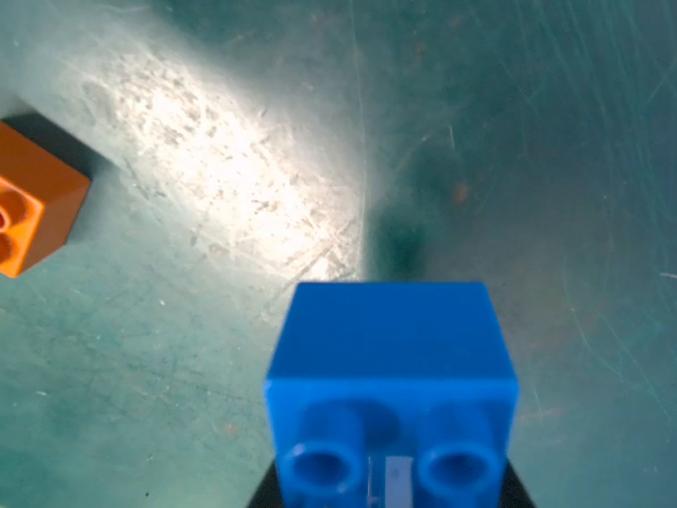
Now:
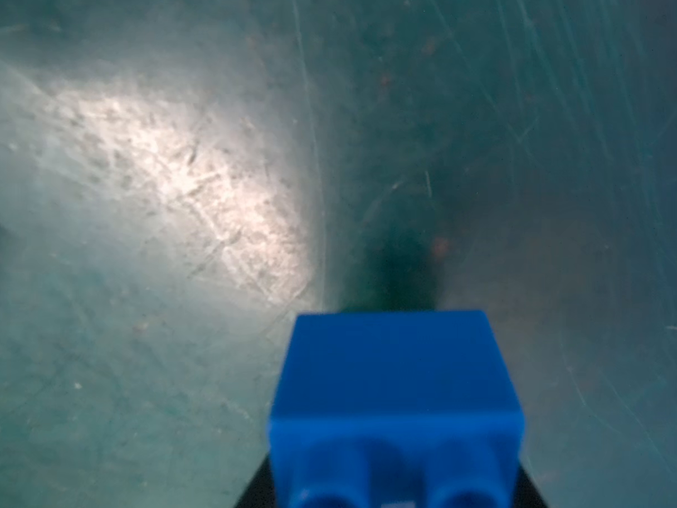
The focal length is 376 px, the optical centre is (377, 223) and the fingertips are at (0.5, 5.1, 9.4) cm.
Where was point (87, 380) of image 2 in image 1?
[170, 298]
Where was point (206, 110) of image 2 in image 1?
[277, 74]
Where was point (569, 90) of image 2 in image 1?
[571, 58]
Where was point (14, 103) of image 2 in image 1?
[134, 67]
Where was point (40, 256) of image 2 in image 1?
[142, 191]
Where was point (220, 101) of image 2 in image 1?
[288, 66]
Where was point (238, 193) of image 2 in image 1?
[298, 142]
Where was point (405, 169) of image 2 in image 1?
[433, 124]
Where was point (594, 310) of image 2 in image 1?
[594, 255]
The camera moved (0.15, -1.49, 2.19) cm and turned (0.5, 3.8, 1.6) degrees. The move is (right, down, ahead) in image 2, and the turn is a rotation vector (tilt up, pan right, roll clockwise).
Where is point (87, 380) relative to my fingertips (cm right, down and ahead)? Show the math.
Match in image 1: (170, 298)
Lens distortion: small
With the camera's turn undone = (170, 298) rotated by (-0.5, -3.8, -1.6) degrees = (138, 311)
Shift in y = 311 − 380 = -69 px
Pixels from centre = 311 − 223 = 88 px
Depth = (focal length × move down − pixels from centre × move ahead) ÷ shift = (376 × (-1.49) − 88 × 2.19) ÷ (-69) = (-560.24 − 192.72) ÷ (-69) = -752.96 ÷ (-69) = 10.9 cm
Right of the camera ≈ -8.4 cm
Down from the camera ≈ 4.3 cm
From the fingertips = (right, down, depth) − fingertips = (-8.4, 4.3, 10.9) − (0.5, 5.1, 9.4) = (-8.9, -0.8, 1.5) cm
Between the fingers? no
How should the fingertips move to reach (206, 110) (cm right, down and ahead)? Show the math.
Match in image 1: (277, 74)
Lens distortion: small
With the camera's turn undone = (277, 74) rotated by (-0.5, -3.8, -1.6) degrees = (246, 78)
Shift in x = 246 − 206 = 40 px
Pixels from centre = 246 − 377 = -131 px
Depth = (focal length × move right − pixels from centre × move ahead) ÷ shift = (376 × 0.15 − (-131) × 2.19) ÷ 40 = (56.4 − (-286.89)) ÷ 40 = 343.29 ÷ 40 = 8.6 cm
Right of the camera ≈ -3.9 cm
Down from the camera ≈ -2.4 cm
From the fingertips = (right, down, depth) − fingertips = (-3.9, -2.4, 8.6) − (0.5, 5.1, 9.4) = (-4.4, -7.5, -0.8) cm
Between the fingers? no
